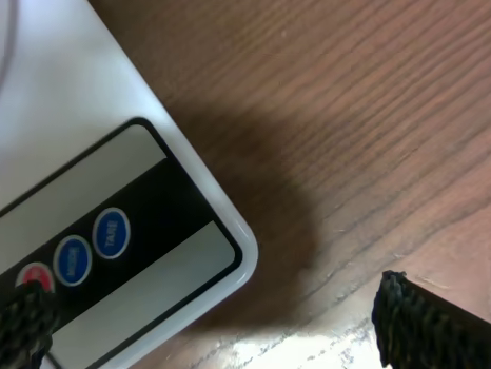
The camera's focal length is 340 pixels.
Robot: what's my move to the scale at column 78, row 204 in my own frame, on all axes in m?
About 0.04 m to the left, 0.02 m up and 0.02 m forward.

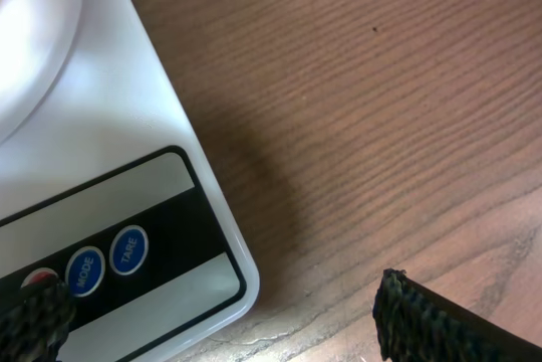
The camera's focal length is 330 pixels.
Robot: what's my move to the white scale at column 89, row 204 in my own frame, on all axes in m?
About 0.04 m to the left, 0.02 m up and 0.01 m forward.

